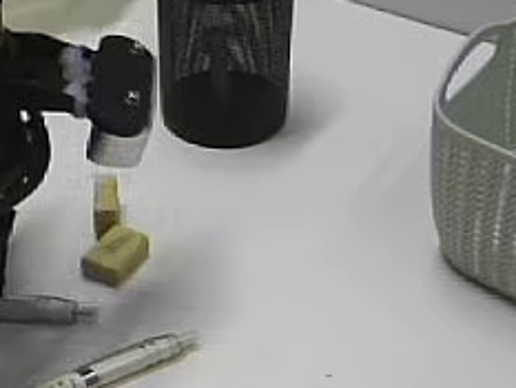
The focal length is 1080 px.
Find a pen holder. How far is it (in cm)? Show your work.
Pixel: (226, 21)
Endpoints: (160, 37), (291, 37)
Size in pixels = 291 - 160 = 131 px
True size ≈ 7.4 cm
Depth = focal length * true size / size in pixels = 1080 * 7.4 / 131 = 61.0 cm
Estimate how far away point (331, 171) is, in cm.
62.5
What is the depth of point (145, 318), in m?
0.526
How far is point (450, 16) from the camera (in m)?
0.762
